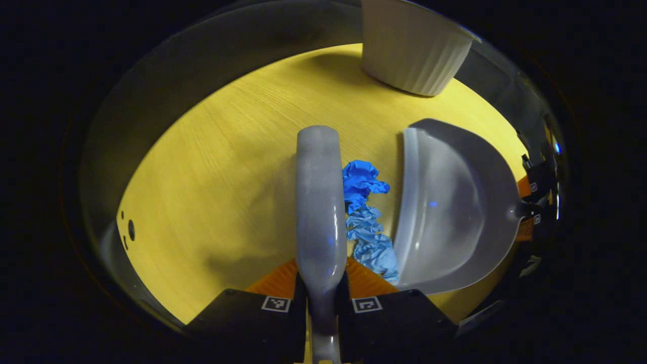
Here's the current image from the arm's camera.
Give me the depth of the trash at (366, 222). [cm] Digits only.
Answer:
15
What's the camera depth reading for the small broom at (318, 202)? [cm] Digits only.
Answer:
11
Ranking point (428, 97) and point (203, 237) by distance from the camera, which comes out farther?
Answer:
point (428, 97)
